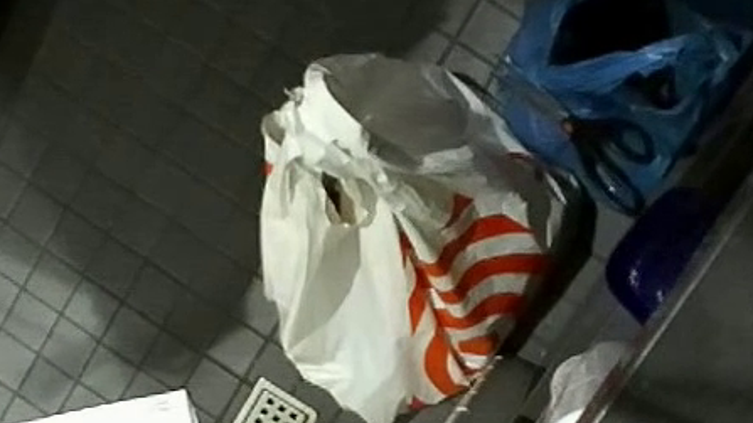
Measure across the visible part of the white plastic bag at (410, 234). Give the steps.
Physical size ≈ 23.5 cm
Opposite edges: (262, 255), (527, 219)
Size in pixels = √((527 − 262)² + (255 − 219)²) = 267 px
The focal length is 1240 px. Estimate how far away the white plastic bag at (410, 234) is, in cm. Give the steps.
Depth = focal length × physical size / size in pixels = 1240 × 23.5 / 267 = 109.1 cm
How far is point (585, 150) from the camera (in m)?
1.156
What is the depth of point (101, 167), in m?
1.236
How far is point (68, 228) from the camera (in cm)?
124.7
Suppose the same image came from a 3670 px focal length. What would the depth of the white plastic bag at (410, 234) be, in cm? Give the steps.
Depth = focal length × physical size / size in pixels = 3670 × 23.5 / 267 = 323.0 cm
